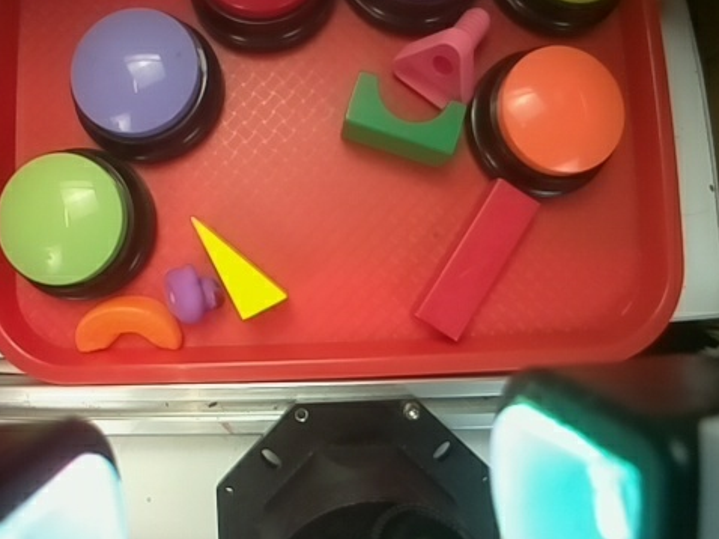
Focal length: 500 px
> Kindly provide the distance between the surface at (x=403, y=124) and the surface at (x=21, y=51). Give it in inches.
9.0 inches
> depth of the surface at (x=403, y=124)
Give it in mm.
262 millimeters
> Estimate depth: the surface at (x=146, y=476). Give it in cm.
26.6 centimeters
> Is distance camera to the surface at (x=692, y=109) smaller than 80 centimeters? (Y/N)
Y
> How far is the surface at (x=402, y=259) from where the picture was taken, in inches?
11.3 inches
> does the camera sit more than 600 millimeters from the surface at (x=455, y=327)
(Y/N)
N
